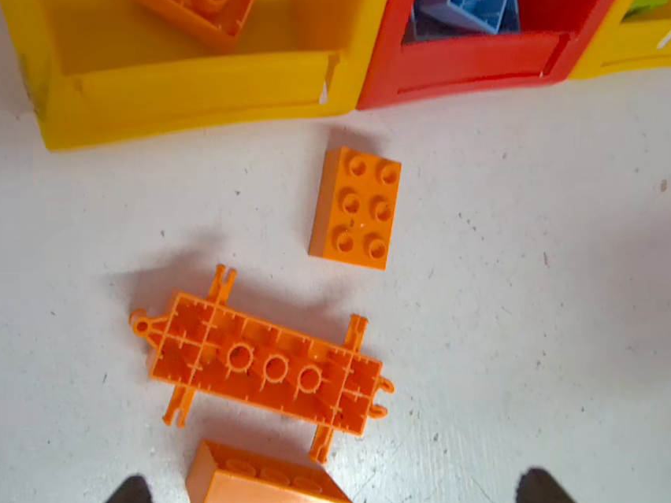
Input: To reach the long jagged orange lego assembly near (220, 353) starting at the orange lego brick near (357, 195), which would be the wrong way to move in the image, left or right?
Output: Right.
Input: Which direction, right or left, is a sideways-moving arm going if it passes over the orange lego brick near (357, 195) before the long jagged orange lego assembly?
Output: Left.
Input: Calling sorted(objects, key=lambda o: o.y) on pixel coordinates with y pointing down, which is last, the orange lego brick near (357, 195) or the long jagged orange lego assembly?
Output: The long jagged orange lego assembly.
